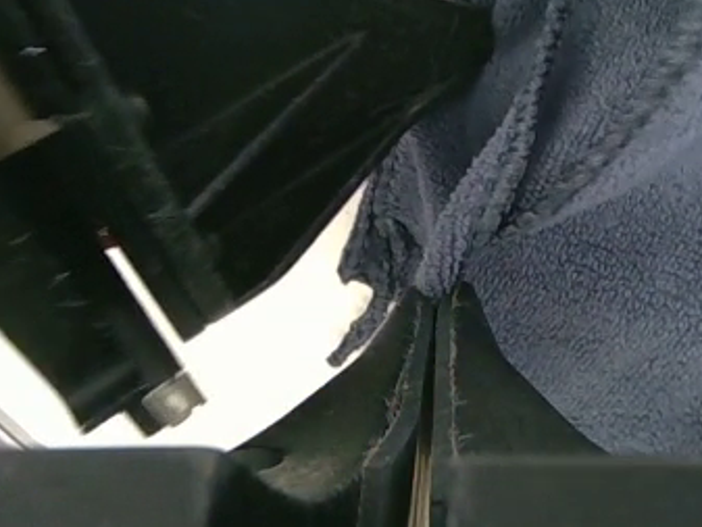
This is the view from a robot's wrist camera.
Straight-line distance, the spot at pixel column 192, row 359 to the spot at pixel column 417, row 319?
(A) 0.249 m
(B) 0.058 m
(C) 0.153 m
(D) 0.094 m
C

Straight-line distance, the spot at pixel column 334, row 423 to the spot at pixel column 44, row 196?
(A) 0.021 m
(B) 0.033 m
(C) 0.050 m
C

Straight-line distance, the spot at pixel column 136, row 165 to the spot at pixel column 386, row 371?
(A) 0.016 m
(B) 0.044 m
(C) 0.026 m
B

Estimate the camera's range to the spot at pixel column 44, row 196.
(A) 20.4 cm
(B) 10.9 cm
B

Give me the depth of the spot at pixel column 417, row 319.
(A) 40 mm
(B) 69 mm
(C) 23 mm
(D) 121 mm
D

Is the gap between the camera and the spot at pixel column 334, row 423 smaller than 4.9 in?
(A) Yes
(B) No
A

